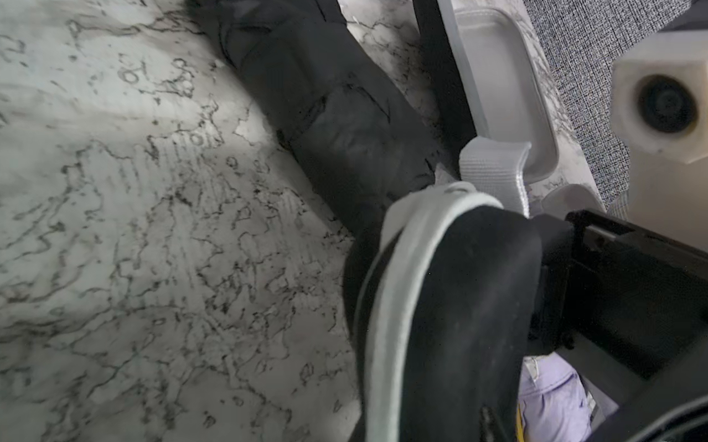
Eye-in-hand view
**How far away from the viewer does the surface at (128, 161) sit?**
Around 0.150 m

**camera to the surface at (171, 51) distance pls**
Around 0.175 m

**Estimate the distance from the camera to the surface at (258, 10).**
Around 0.165 m

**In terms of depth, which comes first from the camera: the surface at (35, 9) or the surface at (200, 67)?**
The surface at (35, 9)

